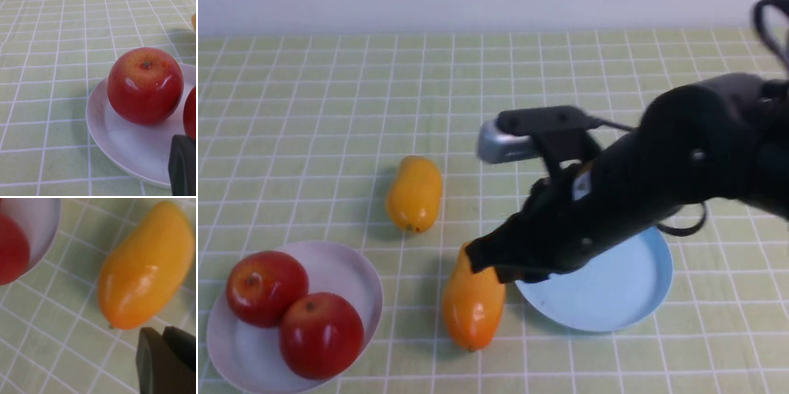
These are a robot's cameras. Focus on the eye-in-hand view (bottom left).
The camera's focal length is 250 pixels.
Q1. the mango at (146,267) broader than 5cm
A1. Yep

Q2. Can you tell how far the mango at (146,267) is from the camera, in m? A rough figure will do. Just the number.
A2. 0.20

